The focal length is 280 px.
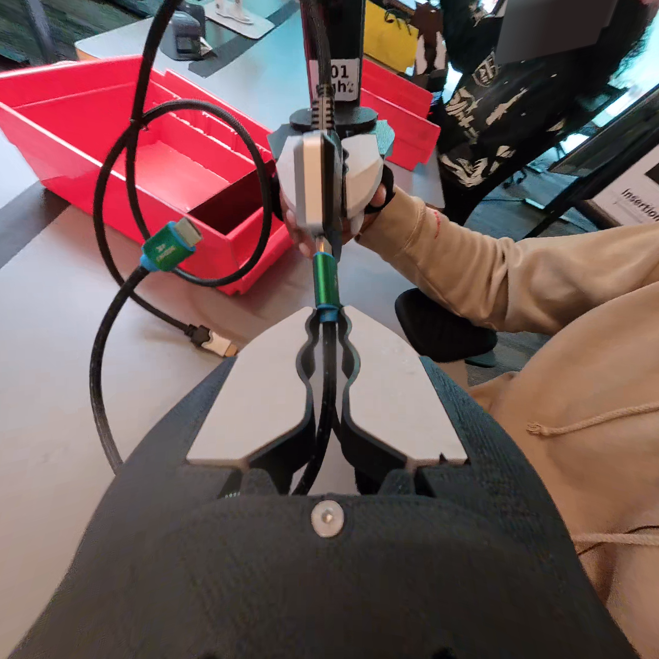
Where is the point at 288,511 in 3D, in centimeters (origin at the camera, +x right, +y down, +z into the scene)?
(-0.7, 3.3, 5.1)

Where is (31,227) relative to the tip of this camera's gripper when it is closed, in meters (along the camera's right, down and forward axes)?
(-0.331, -0.105, 0.164)

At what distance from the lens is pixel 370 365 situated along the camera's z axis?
9.1 cm

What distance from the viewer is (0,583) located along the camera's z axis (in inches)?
7.11

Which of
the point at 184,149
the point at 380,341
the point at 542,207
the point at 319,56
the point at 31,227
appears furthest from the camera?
the point at 542,207

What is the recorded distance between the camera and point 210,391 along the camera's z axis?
0.08m

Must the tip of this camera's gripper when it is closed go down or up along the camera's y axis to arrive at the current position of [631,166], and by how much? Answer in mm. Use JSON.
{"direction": "up", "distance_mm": 274}

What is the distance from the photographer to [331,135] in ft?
0.48

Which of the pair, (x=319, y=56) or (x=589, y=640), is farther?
(x=319, y=56)

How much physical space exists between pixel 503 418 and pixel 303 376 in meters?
0.34

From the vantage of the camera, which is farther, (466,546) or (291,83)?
(291,83)

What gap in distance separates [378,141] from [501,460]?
0.21 meters

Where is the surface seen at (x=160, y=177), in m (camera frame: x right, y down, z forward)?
(-0.247, -0.222, 0.403)

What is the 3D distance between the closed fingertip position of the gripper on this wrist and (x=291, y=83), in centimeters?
83.8

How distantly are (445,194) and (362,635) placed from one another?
3.734ft

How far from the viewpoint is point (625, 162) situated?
19.13 inches

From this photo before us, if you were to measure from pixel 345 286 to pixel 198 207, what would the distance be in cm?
21.6

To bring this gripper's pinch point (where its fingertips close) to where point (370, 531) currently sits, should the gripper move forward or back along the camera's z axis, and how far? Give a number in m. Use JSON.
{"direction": "back", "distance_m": 0.096}

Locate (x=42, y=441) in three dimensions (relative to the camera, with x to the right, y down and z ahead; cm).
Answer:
(-23.1, 9.0, 22.2)

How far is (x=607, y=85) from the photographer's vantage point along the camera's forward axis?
723 millimetres

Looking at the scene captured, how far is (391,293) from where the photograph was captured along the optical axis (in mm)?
444

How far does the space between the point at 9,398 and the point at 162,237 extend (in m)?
0.21

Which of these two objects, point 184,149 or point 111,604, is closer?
point 111,604

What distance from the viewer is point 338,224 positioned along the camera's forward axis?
0.15m

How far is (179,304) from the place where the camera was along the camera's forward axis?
31.9 centimetres

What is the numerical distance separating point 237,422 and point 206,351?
25.6cm

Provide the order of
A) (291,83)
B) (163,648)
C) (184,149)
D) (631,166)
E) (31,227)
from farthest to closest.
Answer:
(291,83) > (631,166) > (184,149) > (31,227) > (163,648)
